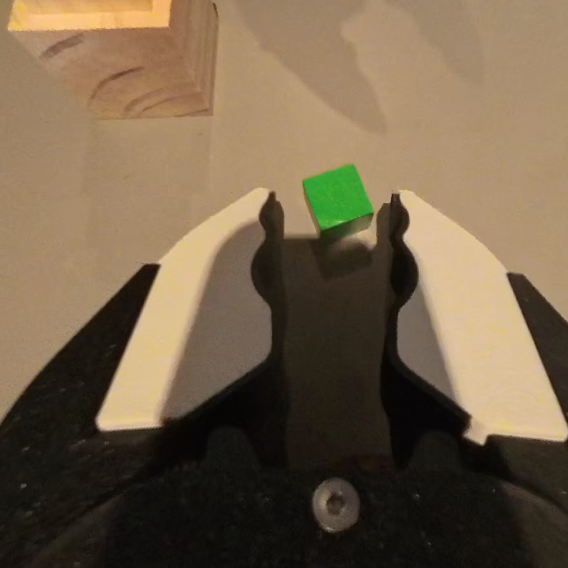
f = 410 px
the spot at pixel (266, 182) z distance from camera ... 16.4 centimetres
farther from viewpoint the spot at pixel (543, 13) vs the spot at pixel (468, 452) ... the spot at pixel (543, 13)
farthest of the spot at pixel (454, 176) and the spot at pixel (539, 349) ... the spot at pixel (454, 176)
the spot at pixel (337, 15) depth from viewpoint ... 17.2 centimetres
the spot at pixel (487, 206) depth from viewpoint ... 15.1 centimetres
